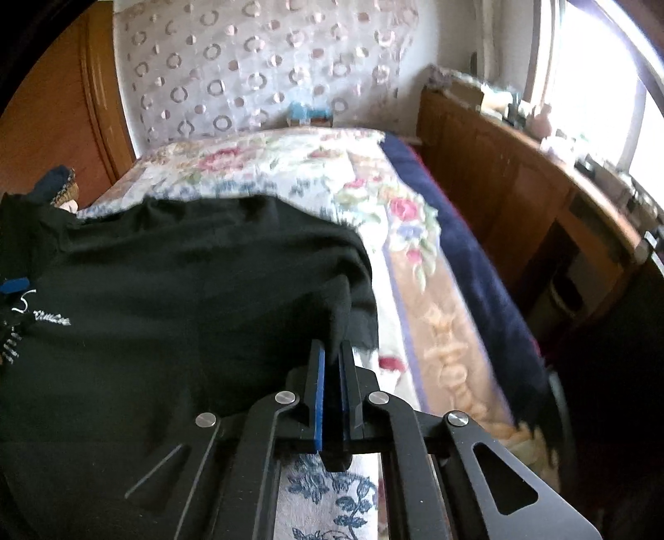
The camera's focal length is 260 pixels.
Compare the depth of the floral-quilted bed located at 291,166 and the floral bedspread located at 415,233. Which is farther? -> The floral-quilted bed
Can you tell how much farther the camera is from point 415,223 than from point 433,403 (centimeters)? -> Approximately 29.6 centimetres
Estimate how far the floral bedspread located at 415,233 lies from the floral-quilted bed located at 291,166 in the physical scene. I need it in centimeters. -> Approximately 54.1 centimetres
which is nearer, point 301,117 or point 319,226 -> Point 319,226
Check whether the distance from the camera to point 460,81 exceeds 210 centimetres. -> Nope
